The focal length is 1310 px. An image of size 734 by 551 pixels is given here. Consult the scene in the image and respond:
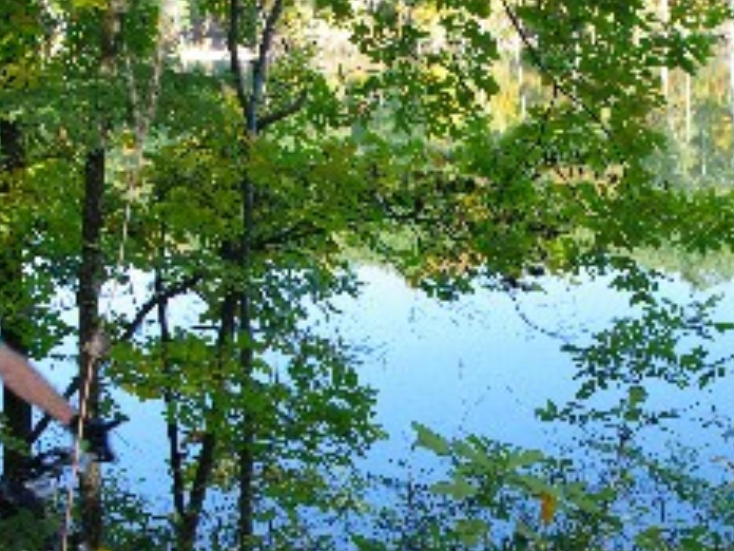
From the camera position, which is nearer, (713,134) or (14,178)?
(14,178)

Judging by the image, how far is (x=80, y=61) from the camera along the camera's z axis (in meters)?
10.3

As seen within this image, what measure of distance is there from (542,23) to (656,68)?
3.13 ft

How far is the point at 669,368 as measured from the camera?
538 inches

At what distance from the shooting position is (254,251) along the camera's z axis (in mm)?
11683

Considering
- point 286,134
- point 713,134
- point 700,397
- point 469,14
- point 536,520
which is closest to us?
point 536,520

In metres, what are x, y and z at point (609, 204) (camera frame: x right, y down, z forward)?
(1.83, -0.54, 9.87)

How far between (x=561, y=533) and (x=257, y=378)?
146 inches

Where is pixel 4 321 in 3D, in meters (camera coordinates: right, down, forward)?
(-3.07, 0.41, 11.56)

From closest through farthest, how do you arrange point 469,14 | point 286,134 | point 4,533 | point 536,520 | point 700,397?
point 4,533
point 536,520
point 469,14
point 286,134
point 700,397

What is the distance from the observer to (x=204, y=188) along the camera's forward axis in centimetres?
1121

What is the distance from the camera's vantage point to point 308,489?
33.7ft

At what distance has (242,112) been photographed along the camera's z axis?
13.1 metres

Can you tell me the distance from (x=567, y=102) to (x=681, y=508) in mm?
5675

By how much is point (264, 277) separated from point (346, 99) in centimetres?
200

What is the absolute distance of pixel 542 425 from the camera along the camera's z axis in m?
17.8

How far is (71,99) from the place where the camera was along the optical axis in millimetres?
8324

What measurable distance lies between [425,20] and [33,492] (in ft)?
23.9

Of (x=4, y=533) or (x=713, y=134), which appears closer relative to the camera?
(x=4, y=533)

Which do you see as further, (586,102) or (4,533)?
(586,102)

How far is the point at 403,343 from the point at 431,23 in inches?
447

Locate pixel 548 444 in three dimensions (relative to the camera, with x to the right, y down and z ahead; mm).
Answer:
(2321, 2155, 16493)

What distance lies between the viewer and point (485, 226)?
10711 millimetres
